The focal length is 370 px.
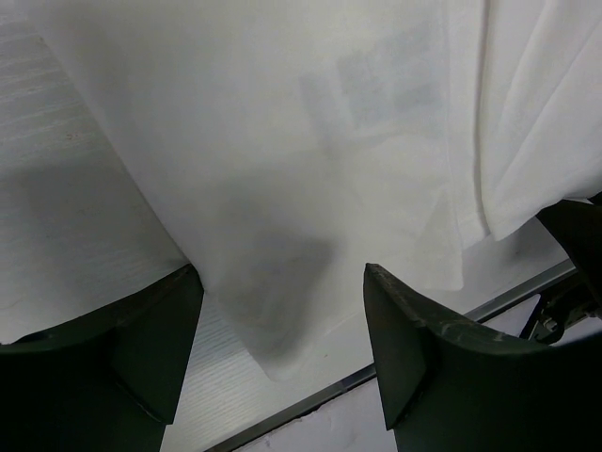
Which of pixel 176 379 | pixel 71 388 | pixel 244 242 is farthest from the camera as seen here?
pixel 244 242

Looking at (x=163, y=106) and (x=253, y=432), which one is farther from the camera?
(x=253, y=432)

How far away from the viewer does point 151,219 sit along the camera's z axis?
0.425 feet

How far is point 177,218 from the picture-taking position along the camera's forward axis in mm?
134

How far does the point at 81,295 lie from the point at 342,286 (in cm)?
12.2

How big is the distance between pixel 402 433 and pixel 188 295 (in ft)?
0.27

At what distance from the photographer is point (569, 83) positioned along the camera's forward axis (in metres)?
0.19

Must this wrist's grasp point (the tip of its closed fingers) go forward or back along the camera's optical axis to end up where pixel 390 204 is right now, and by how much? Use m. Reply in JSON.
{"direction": "forward", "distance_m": 0.028}

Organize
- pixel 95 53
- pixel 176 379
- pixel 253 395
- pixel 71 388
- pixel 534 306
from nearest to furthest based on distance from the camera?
pixel 71 388, pixel 95 53, pixel 176 379, pixel 253 395, pixel 534 306

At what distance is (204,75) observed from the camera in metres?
0.11

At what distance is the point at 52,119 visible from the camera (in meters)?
0.10

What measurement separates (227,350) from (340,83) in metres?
0.13

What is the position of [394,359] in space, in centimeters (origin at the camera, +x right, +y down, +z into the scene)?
(2.7, 3.5, 10.0)

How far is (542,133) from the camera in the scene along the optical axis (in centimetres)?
19.9

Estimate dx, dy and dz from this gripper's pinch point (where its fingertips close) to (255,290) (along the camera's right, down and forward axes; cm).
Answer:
(-1.2, 1.1, 2.1)

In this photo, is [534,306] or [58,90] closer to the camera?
[58,90]

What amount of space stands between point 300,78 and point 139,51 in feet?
0.17

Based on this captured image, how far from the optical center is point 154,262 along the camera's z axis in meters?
0.14

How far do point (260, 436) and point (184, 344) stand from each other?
15.0 cm

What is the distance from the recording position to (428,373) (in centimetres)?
7.4

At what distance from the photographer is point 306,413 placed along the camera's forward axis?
0.25 meters

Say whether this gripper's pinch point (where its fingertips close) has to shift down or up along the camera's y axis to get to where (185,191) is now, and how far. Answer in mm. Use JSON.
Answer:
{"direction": "up", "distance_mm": 30}

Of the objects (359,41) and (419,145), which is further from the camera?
(419,145)

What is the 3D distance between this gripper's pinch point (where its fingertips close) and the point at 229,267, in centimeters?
2.3

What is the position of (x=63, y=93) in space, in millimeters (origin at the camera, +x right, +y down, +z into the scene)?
(-62, -37, 99)

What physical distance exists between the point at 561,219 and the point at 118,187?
0.23 m

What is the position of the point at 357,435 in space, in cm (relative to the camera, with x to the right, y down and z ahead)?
(5.3, 17.2, 30.6)
